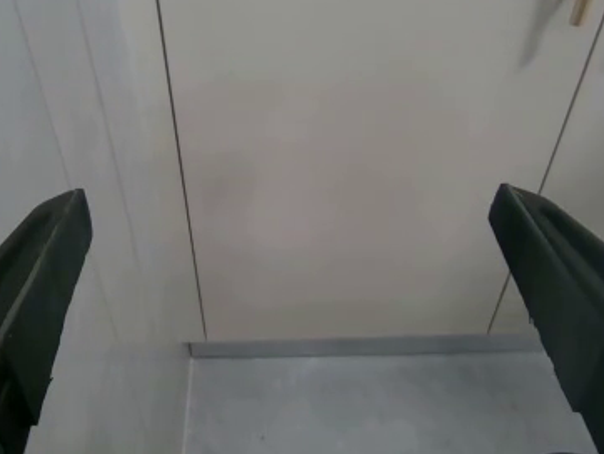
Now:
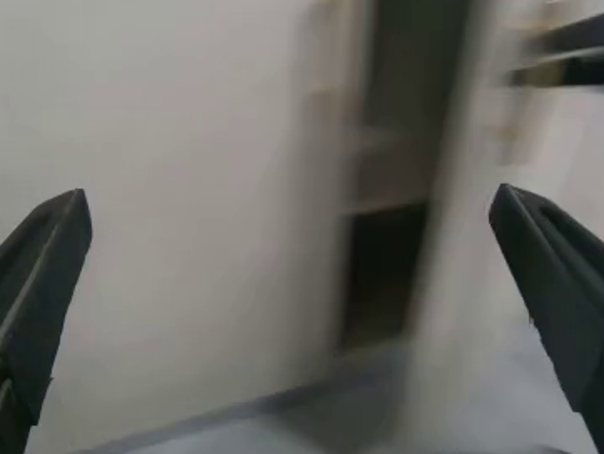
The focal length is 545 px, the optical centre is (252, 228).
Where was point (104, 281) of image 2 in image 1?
[273, 183]
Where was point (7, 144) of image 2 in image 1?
[204, 14]
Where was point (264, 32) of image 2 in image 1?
out of view
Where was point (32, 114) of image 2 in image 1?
out of view
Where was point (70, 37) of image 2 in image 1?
out of view
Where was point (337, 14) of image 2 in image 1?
out of view
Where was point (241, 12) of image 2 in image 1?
out of view
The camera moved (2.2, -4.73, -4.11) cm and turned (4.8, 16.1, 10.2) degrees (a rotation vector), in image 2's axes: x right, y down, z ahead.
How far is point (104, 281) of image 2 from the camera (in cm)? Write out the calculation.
Same point in image 1: (273, 183)
Lens distortion: small
Without the rotation = (273, 183) rotated by (-4.8, -16.1, -10.2) degrees = (114, 239)
Parallax in y = 239 - 281 = -42 px
Pixels from centre = 239 - 228 = 11 px
Depth = (focal length * move down - pixels from centre * move ahead) / parallax = (545 * (-4.73) - 11 * (-4.11)) / (-42) = (-2577.85 - (-45.21)) / (-42) = -2532.64 / (-42) = 60.3 cm
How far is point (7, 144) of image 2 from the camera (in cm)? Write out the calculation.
Same point in image 1: (204, 14)
Lens distortion: small
Without the rotation = (204, 14) rotated by (-4.8, -16.1, -10.2) degrees = (10, 77)
Parallax in y = 77 - 144 = -67 px
Pixels from centre = 77 - 228 = -151 px
Depth = (focal length * move down - pixels from centre * move ahead) / parallax = (545 * (-4.73) - (-151) * (-4.11)) / (-67) = (-2577.85 - 620.61) / (-67) = -3198.46 / (-67) = 47.7 cm
